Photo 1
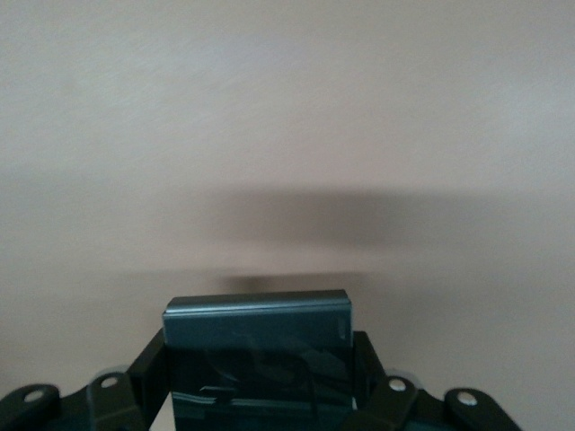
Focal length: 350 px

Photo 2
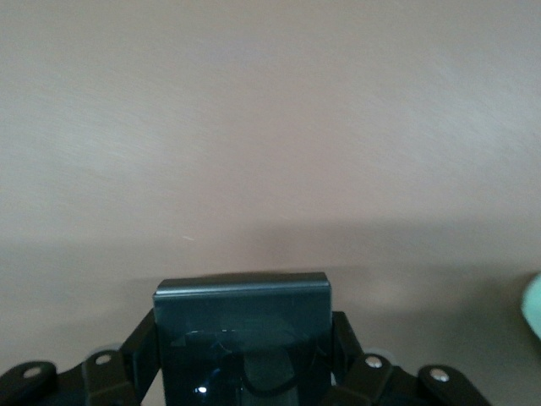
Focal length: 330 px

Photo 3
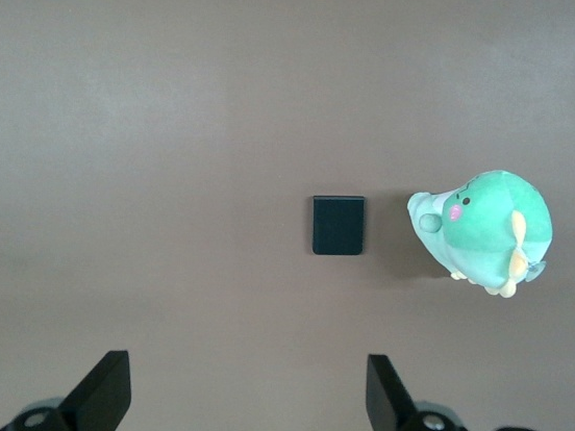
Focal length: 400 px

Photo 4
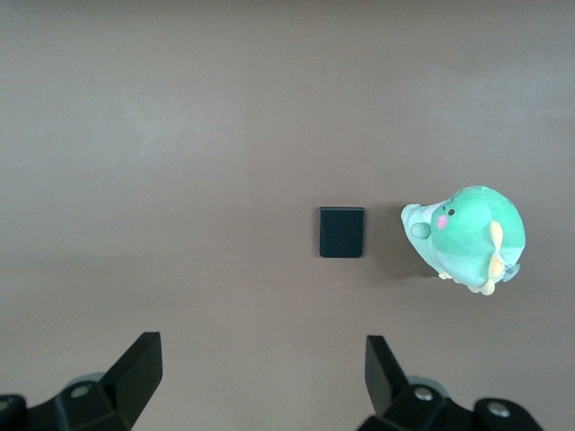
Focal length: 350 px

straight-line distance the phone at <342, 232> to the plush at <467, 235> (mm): 210
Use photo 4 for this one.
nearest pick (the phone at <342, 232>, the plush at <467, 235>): plush
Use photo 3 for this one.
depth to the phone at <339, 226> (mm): 575
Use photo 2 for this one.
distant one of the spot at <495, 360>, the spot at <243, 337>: spot at <495, 360>
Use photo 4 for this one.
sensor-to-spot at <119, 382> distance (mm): 113
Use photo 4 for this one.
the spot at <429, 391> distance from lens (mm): 104
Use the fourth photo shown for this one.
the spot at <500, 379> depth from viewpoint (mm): 605
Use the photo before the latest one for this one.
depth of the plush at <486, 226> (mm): 404
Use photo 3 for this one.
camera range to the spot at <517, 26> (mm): 536
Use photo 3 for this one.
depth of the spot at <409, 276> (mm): 593
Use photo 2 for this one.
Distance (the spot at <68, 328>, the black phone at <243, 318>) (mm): 106
